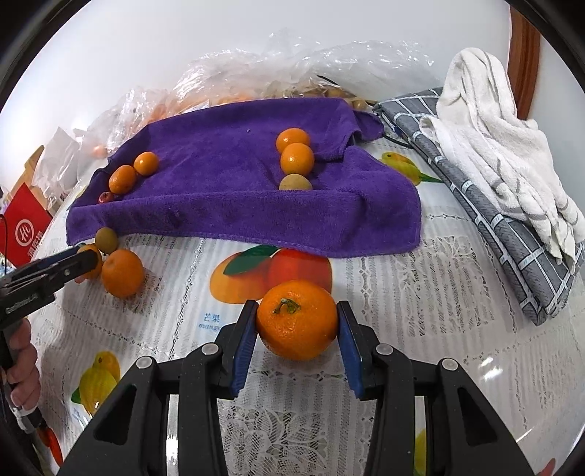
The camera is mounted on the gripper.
[request] Assess if the spot at (430, 312) is at a larger distance from the camera than the spot at (437, 188).
[reply] no
[request] Out of the spot at (315, 250) and the spot at (378, 137), which is closer in?
[reply] the spot at (315, 250)
[request] How far back from the lens is the spot at (322, 339)?
[reply] 9.5 cm
